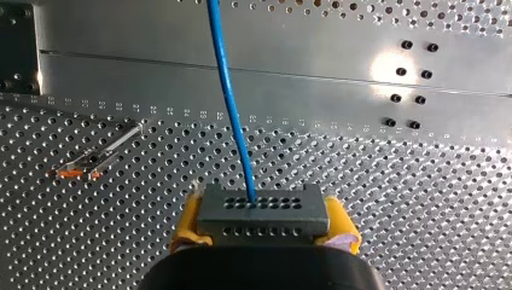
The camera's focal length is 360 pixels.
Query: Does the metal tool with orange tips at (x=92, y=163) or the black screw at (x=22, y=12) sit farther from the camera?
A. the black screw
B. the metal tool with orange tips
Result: A
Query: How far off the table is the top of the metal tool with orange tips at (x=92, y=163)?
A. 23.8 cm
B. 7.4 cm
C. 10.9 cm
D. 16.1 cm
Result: D
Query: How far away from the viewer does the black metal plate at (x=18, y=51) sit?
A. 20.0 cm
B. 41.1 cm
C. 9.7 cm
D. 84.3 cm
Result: B
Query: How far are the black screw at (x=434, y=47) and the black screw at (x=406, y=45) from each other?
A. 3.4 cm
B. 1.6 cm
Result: A
